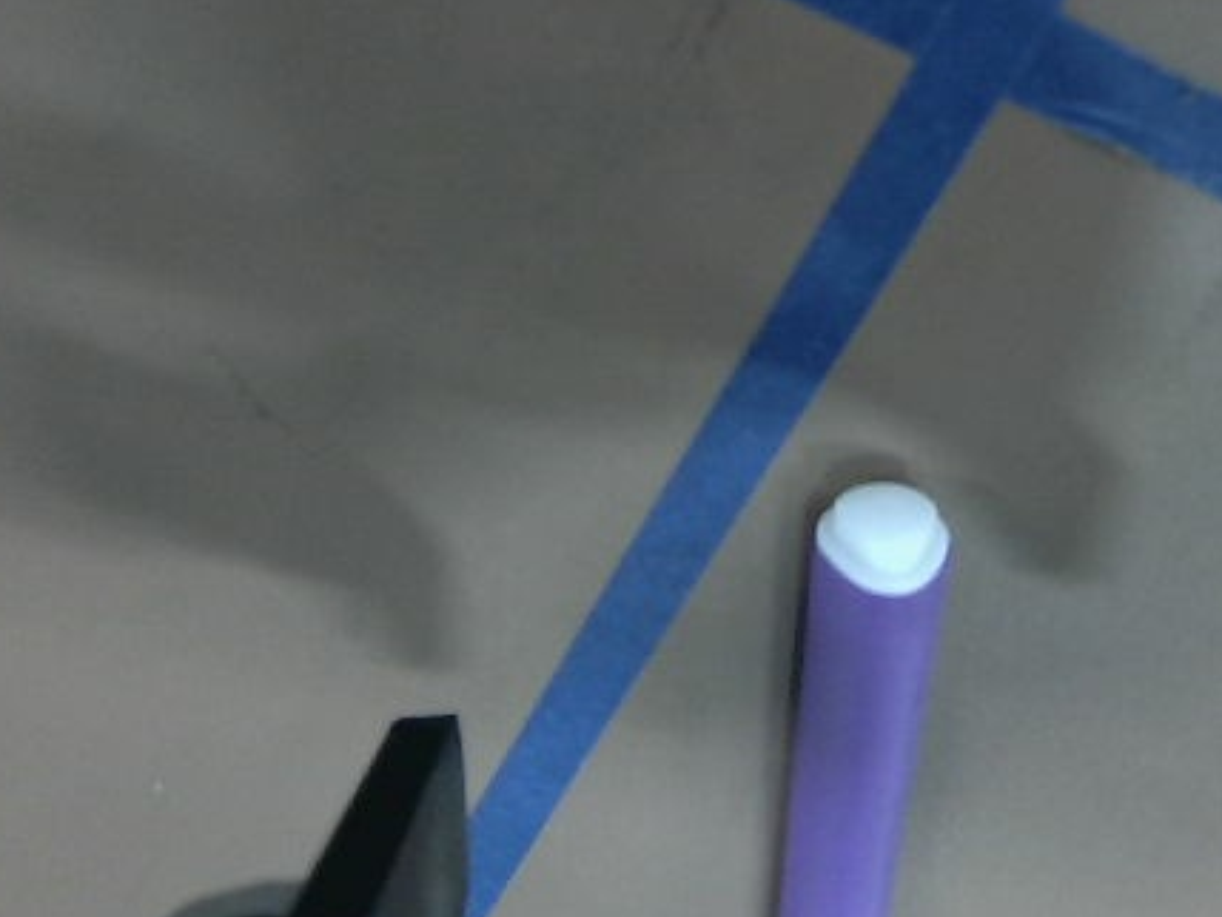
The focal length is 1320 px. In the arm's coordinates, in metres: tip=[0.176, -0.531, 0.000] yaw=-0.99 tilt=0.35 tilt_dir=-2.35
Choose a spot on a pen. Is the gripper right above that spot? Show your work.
Pen: pixel (855, 719)
Going straight down, the gripper lands at: (842, 731)
Gap right in the picture ≈ 0.001 m
Gap up in the picture ≈ 0.002 m
Picture right, in the arm's axes = (cos(yaw), sin(yaw)) = (cos(-0.99), sin(-0.99)) = (0.549, -0.836)
Picture up, in the arm's axes = (-sin(yaw), cos(yaw)) = (0.836, 0.549)
Move = gap right × picture right + gap up × picture up = 0.001 × (0.549, -0.836) + 0.002 × (0.836, 0.549) = (0.002, 0.000) m
New position = tip + move = (0.176, -0.531) + (0.002, 0.000) = (0.178, -0.531) m
Length of the move = √(0.002² + 0.000²) = 0.002 m
Lined up (within 0.02 m)? 0.002 < 0.02, so yes
